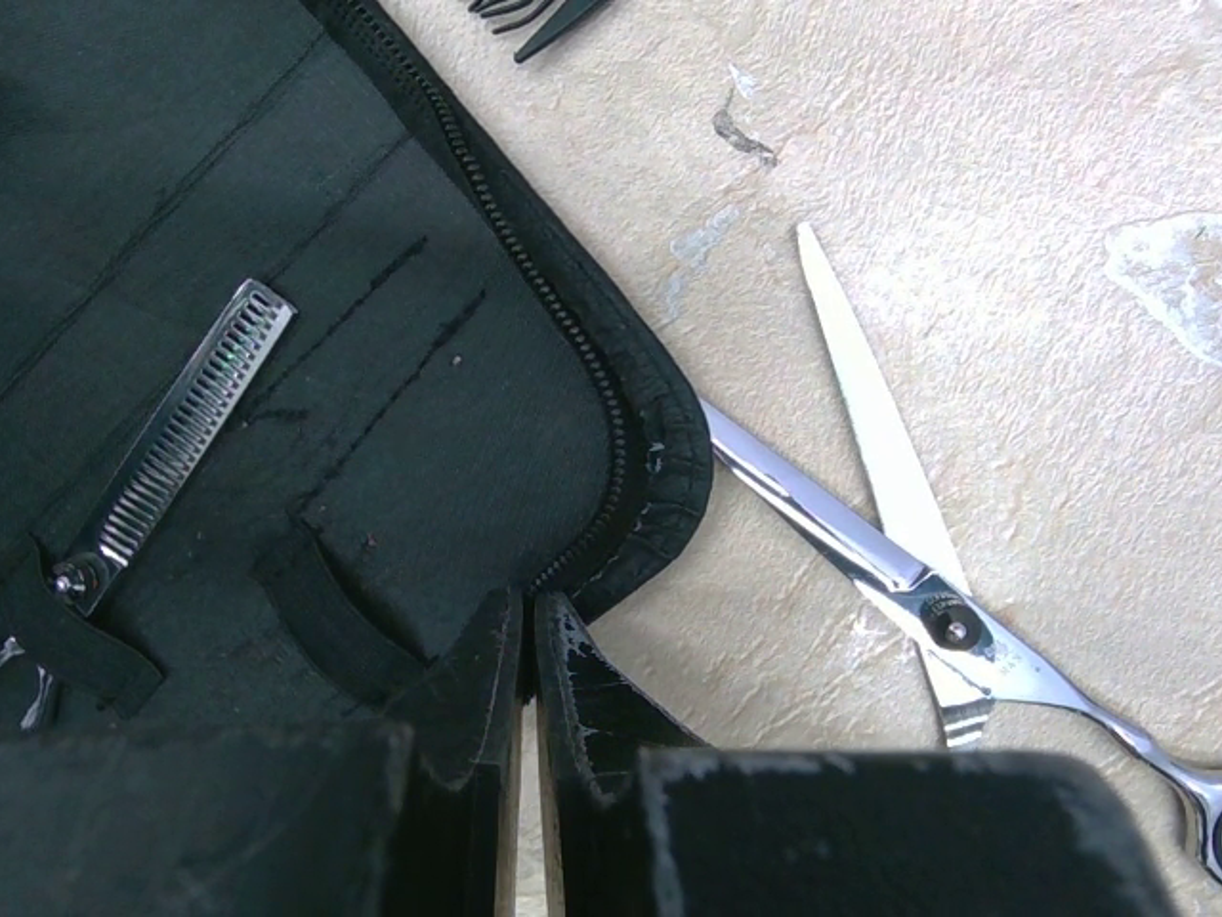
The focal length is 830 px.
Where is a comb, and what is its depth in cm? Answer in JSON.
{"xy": [220, 371], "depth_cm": 15.7}
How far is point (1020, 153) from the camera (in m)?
0.130
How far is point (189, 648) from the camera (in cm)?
17.0
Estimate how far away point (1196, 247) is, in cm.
12.9
